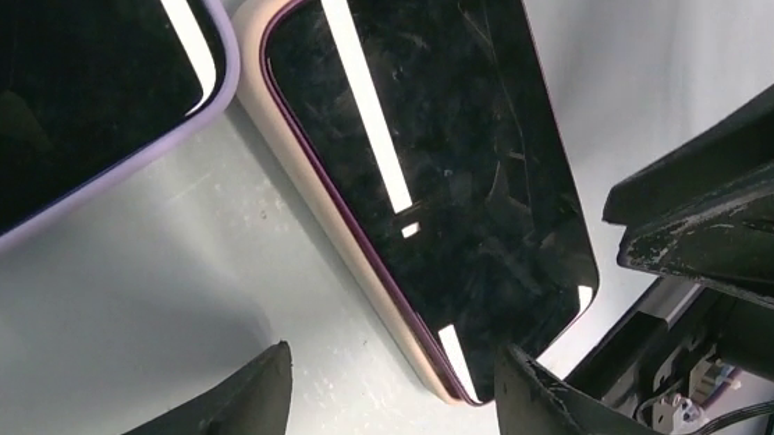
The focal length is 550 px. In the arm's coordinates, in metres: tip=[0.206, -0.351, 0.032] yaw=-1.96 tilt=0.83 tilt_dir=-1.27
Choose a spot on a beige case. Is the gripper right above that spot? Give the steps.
Beige case: pixel (251, 21)
Going straight down, the gripper lands at: (340, 326)
Offset right in the picture ~ -0.026 m
Offset up in the picture ~ 0.082 m
Picture right, in the arm's axes = (cos(yaw), sin(yaw)) = (cos(-1.96), sin(-1.96)) = (-0.379, -0.925)
Picture up, in the arm's axes = (-sin(yaw), cos(yaw)) = (0.925, -0.379)
Move = offset right * picture right + offset up * picture up = -0.026 * (-0.379, -0.925) + 0.082 * (0.925, -0.379) = (0.086, -0.007) m
New position = tip + move = (0.206, -0.351) + (0.086, -0.007) = (0.292, -0.358) m
Length of the move = sqrt(0.086**2 + (-0.007)**2) = 0.086 m
Lined up (within 0.02 m)? 0.086 >= 0.02, so no
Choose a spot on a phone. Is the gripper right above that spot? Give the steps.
Phone: pixel (390, 85)
Going straight down, the gripper lands at: (340, 326)
Offset right in the picture ~ 0.007 m
Offset up in the picture ~ 0.070 m
Picture right, in the arm's axes = (cos(yaw), sin(yaw)) = (cos(-1.96), sin(-1.96)) = (-0.379, -0.925)
Picture up, in the arm's axes = (-sin(yaw), cos(yaw)) = (0.925, -0.379)
Move = offset right * picture right + offset up * picture up = 0.007 * (-0.379, -0.925) + 0.070 * (0.925, -0.379) = (0.062, -0.033) m
New position = tip + move = (0.206, -0.351) + (0.062, -0.033) = (0.268, -0.384) m
Length of the move = sqrt(0.062**2 + (-0.033)**2) = 0.070 m
Lined up (within 0.02 m)? 0.070 >= 0.02, so no
